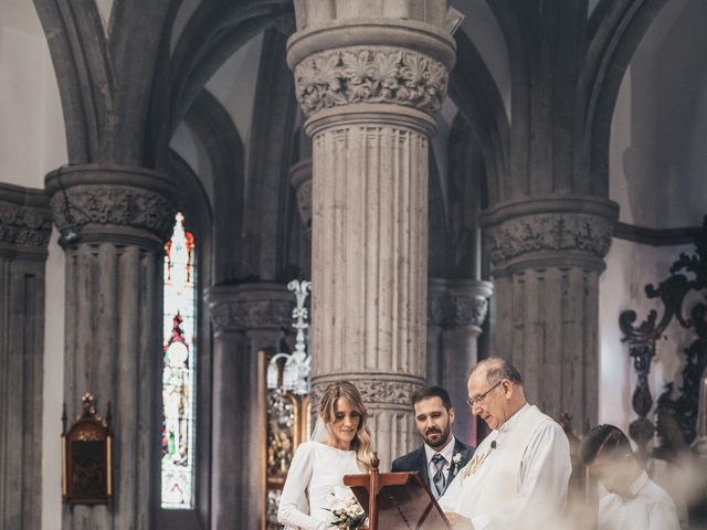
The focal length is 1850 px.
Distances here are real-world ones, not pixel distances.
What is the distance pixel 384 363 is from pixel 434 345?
11.1 metres

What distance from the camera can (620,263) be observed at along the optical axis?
60.3ft

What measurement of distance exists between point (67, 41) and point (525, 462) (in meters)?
10.2

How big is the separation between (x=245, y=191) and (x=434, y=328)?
2.91m

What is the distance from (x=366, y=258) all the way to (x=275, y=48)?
987cm

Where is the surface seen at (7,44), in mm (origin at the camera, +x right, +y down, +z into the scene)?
(-3253, -2070, 17406)

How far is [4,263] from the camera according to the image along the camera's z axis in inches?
677

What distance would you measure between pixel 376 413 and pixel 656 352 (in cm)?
720

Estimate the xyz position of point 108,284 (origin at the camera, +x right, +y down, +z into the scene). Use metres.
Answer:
(-2.23, 0.18, 16.86)

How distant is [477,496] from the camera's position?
8.18 metres

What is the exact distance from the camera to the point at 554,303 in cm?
1720

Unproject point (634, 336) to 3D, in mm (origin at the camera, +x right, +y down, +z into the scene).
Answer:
(2776, 703, 18297)

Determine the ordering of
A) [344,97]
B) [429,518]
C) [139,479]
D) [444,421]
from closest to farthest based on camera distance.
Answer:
[429,518] → [444,421] → [344,97] → [139,479]

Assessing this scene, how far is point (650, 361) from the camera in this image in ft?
60.0

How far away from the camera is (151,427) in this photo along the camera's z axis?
17031 millimetres

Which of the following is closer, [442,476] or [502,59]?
[442,476]

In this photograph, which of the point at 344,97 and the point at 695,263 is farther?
the point at 695,263

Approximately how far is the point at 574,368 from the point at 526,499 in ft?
30.3

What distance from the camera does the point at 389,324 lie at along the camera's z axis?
39.8ft

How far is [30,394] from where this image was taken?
677 inches

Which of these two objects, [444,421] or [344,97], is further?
[344,97]

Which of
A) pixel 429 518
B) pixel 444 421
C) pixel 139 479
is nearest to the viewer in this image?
pixel 429 518

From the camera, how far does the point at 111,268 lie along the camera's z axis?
1684 centimetres
